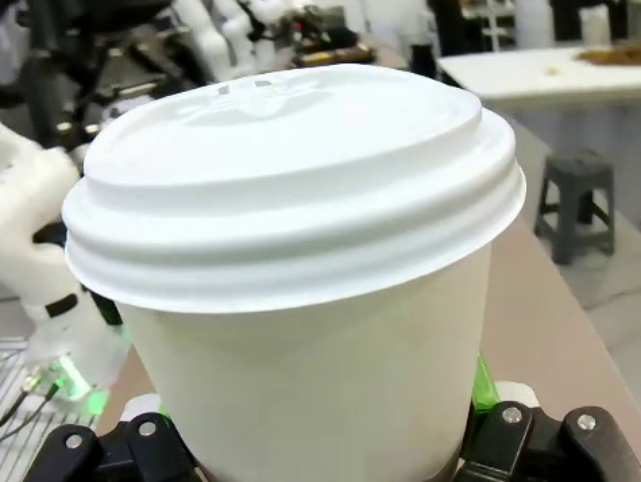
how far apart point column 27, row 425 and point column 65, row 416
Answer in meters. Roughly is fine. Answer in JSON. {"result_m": 0.08}
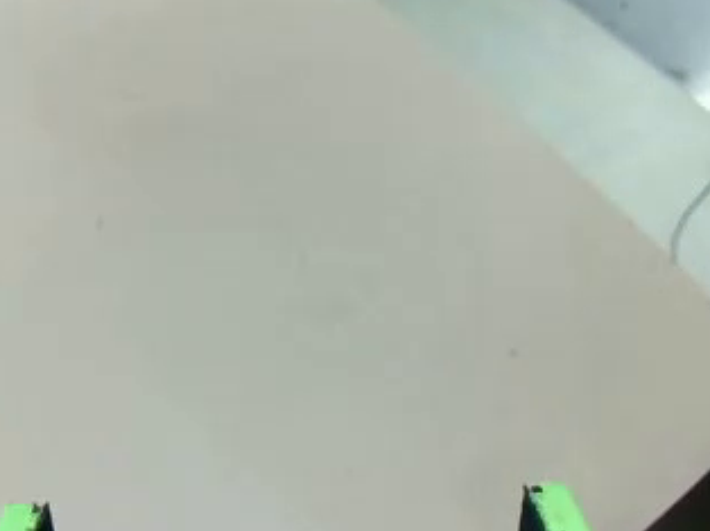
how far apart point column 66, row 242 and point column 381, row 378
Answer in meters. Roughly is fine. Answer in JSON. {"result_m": 0.16}
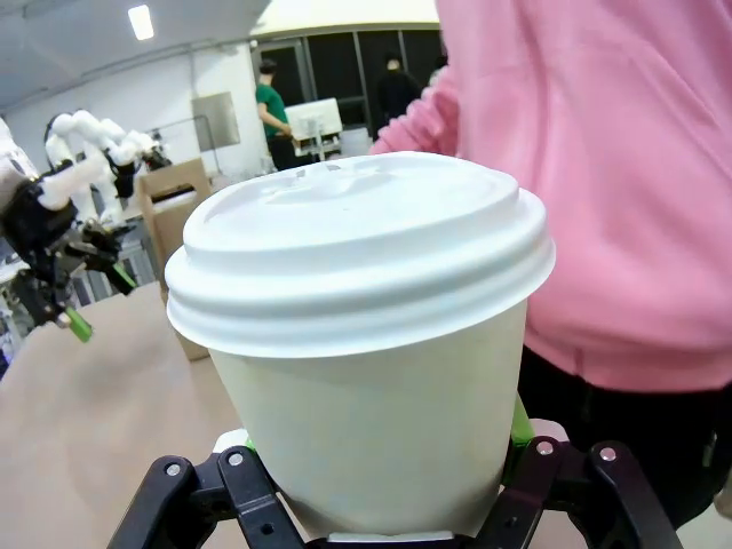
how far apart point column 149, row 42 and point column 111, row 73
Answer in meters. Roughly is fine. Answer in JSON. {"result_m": 1.00}
